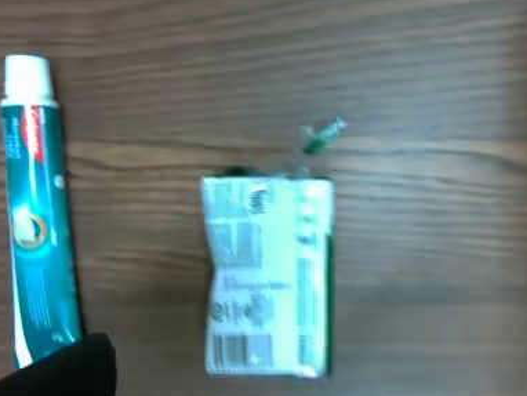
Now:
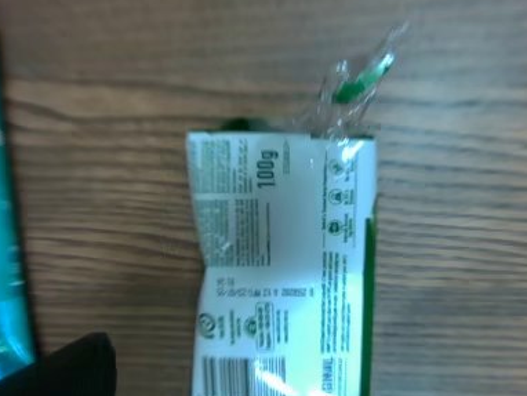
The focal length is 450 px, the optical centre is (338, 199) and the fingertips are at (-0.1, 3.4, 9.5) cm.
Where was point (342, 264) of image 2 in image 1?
[312, 266]
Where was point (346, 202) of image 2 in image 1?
[313, 223]
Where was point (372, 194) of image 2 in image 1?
[330, 217]
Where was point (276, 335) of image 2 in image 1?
[266, 318]
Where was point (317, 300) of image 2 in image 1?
[294, 292]
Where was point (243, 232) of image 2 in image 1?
[242, 245]
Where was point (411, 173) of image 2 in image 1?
[360, 202]
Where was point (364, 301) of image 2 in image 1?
[327, 292]
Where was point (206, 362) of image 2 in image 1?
[215, 338]
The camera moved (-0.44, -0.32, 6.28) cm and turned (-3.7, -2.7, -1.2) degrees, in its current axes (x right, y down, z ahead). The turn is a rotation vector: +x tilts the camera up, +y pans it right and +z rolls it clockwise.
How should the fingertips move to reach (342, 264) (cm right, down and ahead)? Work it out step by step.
Same point in image 1: (312, 266)
Lens distortion: small
Without the rotation = (312, 266) rotated by (3.7, 2.7, 1.2) degrees = (332, 236)
Parallax in y = 236 - 264 = -28 px
Pixels from centre = 236 - 199 = 37 px
Depth = (focal length * move down - pixels from centre * move ahead) / parallax = (450 * (-0.32) - 37 * 6.28) / (-28) = (-144 - 232.36) / (-28) = -376.36 / (-28) = 13.4 cm
Right of the camera = (x - centre x) * depth / focal length = (342 - 338) * 13.4 / 450 = 0.1 cm
Down from the camera = (y - centre y) * depth / focal length = (264 - 199) * 13.4 / 450 = 1.9 cm
Offset = (right, down, depth) - fingertips = (0.1, 1.9, 13.4) - (-0.1, 3.4, 9.5) = (0.2, -1.5, 3.9) cm
If I closed now, would that point be between the fingertips? no
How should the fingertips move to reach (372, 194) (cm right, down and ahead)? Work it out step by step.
Same point in image 1: (330, 217)
Lens distortion: small
Without the rotation = (330, 217) rotated by (3.7, 2.7, 1.2) degrees = (351, 188)
Parallax in x = 351 - 372 = -21 px
Pixels from centre = 351 - 338 = 13 px
Depth = (focal length * move right - pixels from centre * move ahead) / parallax = (450 * (-0.44) - 13 * 6.28) / (-21) = (-198 - 81.64) / (-21) = -279.64 / (-21) = 13.3 cm
Right of the camera = (x - centre x) * depth / focal length = (372 - 338) * 13.3 / 450 = 1.0 cm
Down from the camera = (y - centre y) * depth / focal length = (194 - 199) * 13.3 / 450 = -0.1 cm
Offset = (right, down, depth) - fingertips = (1.0, -0.1, 13.3) - (-0.1, 3.4, 9.5) = (1.1, -3.5, 3.8) cm
If I closed now, would that point be between the fingertips? no
